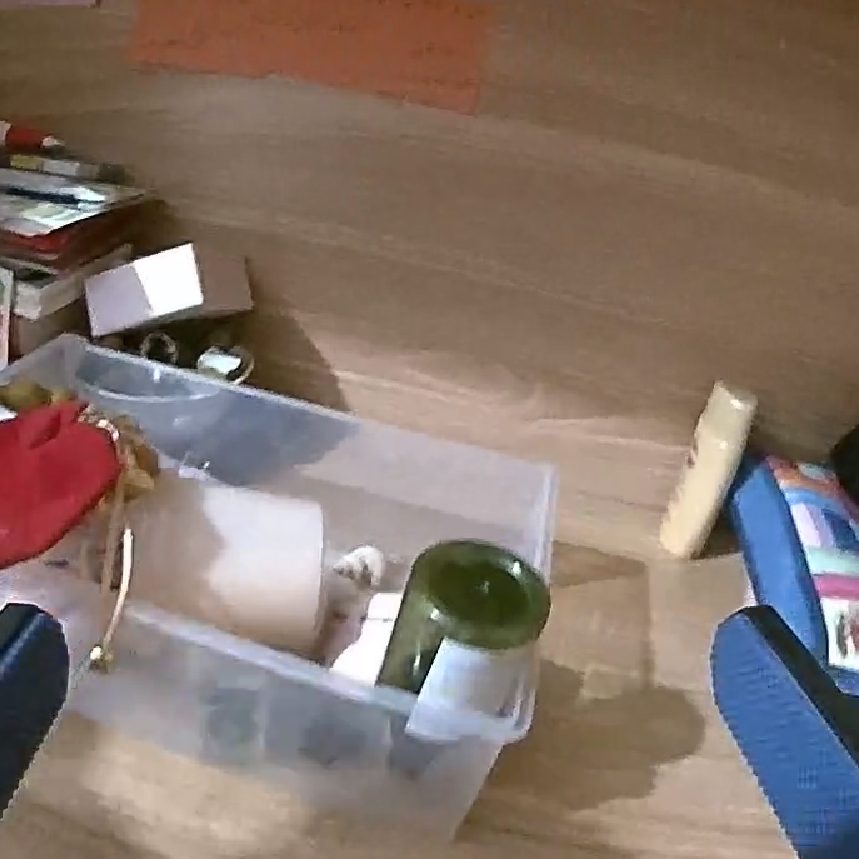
Query: Would moving the gripper leftward in the image take it from the green jar toward the cream tube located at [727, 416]?
A. no
B. yes
Result: A
Query: Mirror this picture across its vertical midline: is the cream tube now right or left of centre?
A. left
B. right
Result: A
Query: Viewing this photo on a small screen that starts at the top and scrolls down, which of the green jar or the cream tube comes into view first?
A. the cream tube
B. the green jar
Result: A
